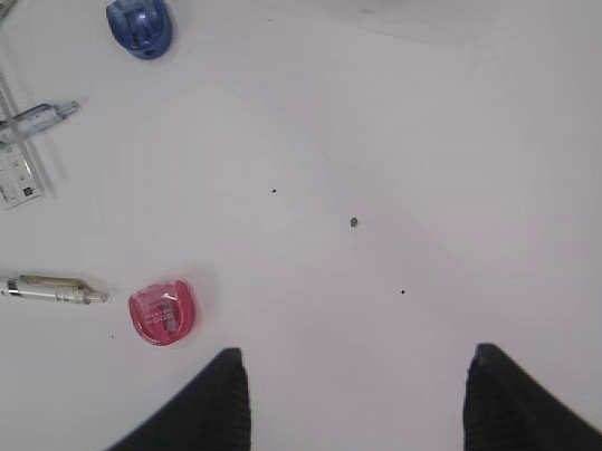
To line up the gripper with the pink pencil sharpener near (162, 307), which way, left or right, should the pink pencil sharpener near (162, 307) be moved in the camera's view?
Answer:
right
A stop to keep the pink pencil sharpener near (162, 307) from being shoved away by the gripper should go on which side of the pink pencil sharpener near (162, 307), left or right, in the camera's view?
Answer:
left
